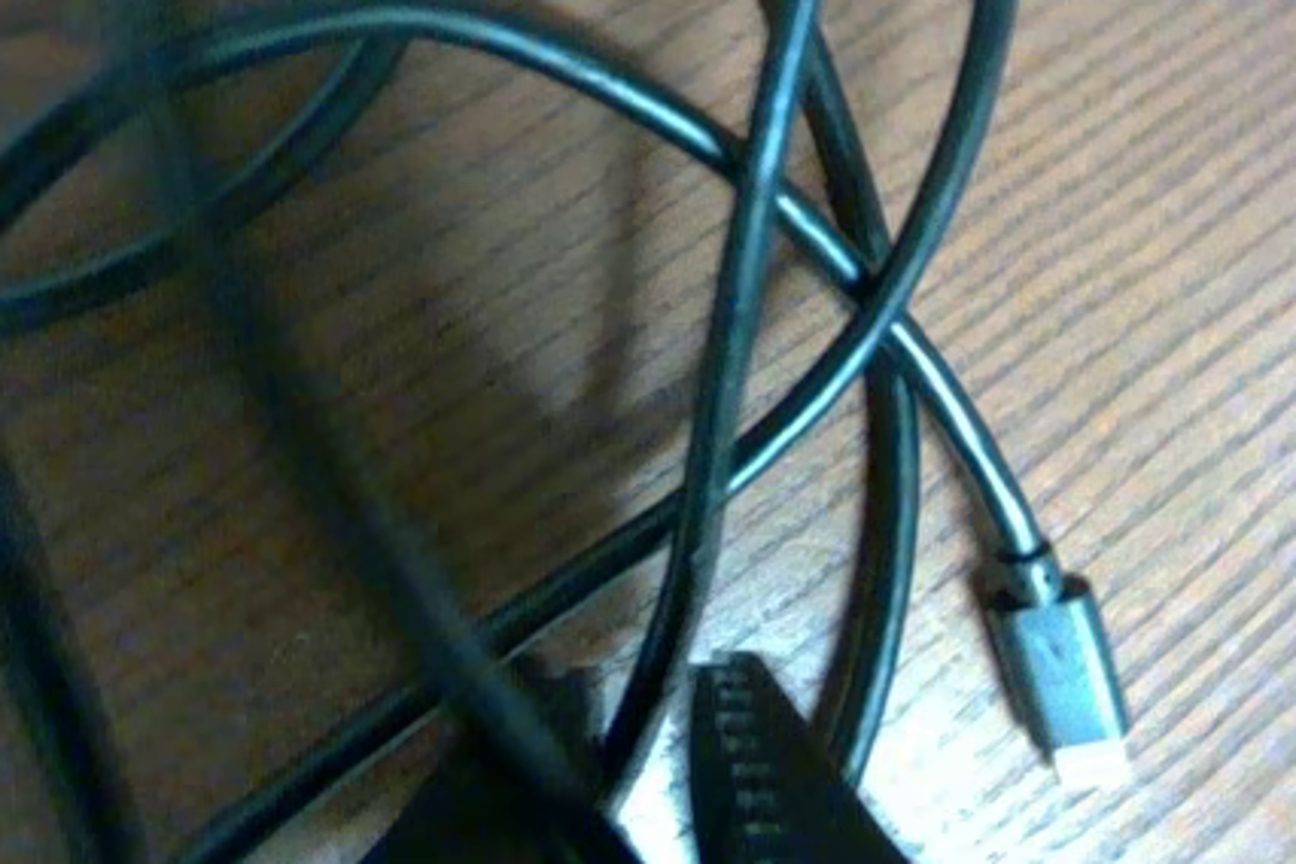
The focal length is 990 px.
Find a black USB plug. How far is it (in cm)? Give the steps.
Location: (1041, 613)
Edge pixels: (1010, 689), (1109, 657)
Span in the image = √((1109 - 1010)² + (689 - 657)²) = 104 px
Actual span ≈ 1.2 cm
Distance = focal length · actual span / span in the image = 990 · 1.2 / 104 = 11.4 cm
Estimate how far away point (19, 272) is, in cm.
9.5
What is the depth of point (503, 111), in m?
0.108
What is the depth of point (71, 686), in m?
0.096
